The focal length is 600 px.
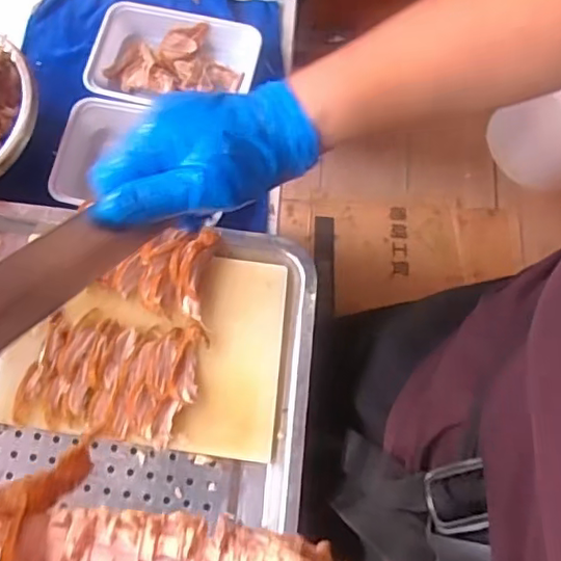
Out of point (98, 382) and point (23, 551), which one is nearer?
point (23, 551)

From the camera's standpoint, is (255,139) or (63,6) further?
(63,6)

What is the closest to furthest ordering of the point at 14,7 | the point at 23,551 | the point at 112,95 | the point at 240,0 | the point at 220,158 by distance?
the point at 23,551, the point at 220,158, the point at 112,95, the point at 240,0, the point at 14,7

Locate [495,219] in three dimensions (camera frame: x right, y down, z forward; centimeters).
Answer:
(46.7, -14.0, 140.1)

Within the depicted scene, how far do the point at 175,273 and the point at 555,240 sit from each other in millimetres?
1136

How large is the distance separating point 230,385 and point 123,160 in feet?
0.77

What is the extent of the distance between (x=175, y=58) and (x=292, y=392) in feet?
1.13

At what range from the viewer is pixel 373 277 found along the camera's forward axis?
1.35m

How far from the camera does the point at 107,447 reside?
19.32 inches

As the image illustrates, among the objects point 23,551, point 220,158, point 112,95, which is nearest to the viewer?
point 23,551

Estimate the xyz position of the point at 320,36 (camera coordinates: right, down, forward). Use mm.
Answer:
(91, -548, 1328)

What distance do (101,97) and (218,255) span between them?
203 mm

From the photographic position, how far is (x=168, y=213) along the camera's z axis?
32.1 cm

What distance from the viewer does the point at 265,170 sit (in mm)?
336

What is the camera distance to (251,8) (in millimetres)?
621

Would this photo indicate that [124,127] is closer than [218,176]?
No

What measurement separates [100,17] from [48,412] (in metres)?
0.41

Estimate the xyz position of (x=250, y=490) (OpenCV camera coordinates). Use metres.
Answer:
(-0.025, 0.162, 0.496)

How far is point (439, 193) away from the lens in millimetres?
1413

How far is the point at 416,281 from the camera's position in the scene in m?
1.35

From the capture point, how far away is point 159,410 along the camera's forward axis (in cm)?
47.9

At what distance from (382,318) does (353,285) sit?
1.320ft

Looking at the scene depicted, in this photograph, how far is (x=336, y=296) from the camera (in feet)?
4.33
